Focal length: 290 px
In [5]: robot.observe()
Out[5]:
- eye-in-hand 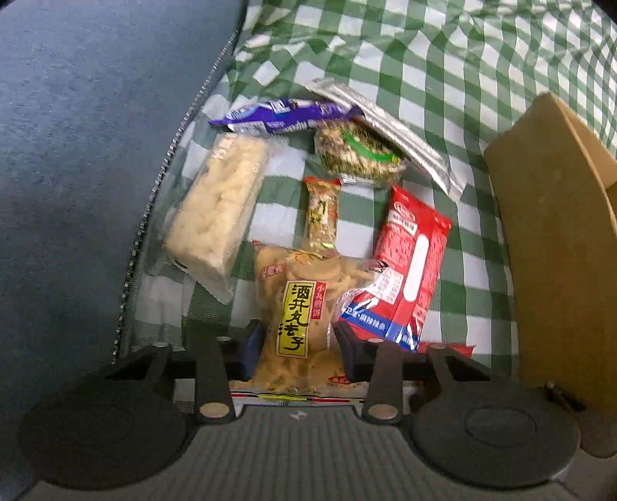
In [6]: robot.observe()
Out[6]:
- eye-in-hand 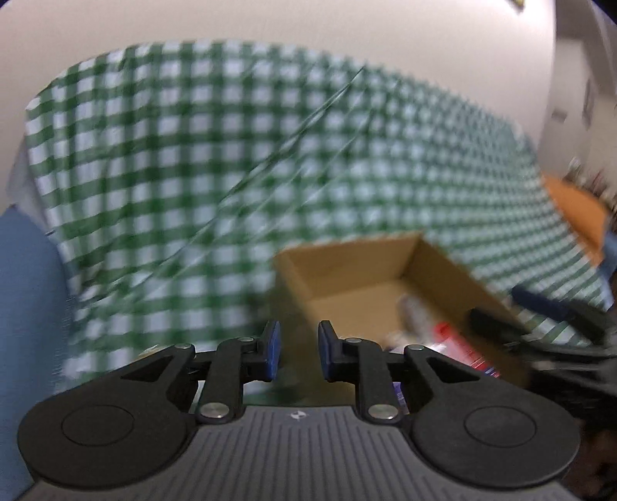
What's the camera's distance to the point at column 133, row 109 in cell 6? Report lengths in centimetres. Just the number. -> 39.8
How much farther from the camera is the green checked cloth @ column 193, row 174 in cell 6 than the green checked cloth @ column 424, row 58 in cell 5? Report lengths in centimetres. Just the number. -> 21.4
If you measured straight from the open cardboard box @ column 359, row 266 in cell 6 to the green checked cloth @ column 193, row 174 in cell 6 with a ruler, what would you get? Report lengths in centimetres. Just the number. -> 34.3
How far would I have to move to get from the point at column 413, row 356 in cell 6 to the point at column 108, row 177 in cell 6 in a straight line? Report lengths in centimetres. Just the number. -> 51.4
